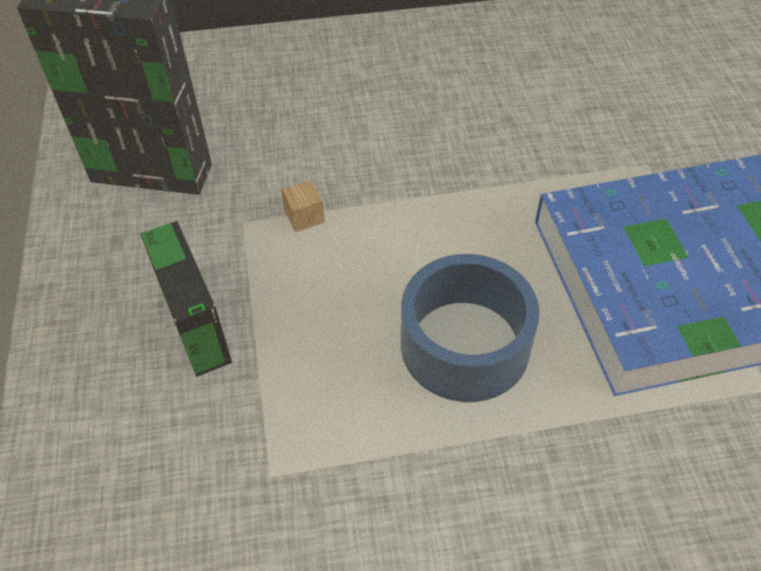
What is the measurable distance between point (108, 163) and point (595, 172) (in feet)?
1.343

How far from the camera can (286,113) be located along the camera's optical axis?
747 mm

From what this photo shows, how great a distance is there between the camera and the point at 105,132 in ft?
2.112

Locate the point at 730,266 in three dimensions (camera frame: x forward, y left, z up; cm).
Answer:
(59.0, -25.3, 1.3)

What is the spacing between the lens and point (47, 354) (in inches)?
23.36

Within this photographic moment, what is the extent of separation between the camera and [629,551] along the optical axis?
501 millimetres

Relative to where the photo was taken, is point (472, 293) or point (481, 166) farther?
point (481, 166)

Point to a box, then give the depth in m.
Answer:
(187, 298), 0.534 m

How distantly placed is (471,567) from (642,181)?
33.0 centimetres

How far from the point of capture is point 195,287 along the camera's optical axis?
0.540 m

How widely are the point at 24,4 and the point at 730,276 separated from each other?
0.531 meters

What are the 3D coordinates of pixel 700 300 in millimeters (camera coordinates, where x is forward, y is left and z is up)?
(572, -225, -10)

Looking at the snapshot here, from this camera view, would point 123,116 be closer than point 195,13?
Yes

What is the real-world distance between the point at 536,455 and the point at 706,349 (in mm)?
136

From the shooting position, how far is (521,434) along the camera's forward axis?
0.550 metres

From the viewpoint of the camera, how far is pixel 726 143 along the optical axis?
716mm

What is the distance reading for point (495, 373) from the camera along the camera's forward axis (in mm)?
538

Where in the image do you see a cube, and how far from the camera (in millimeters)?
(303, 205), 642 millimeters

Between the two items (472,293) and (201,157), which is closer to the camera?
(472,293)
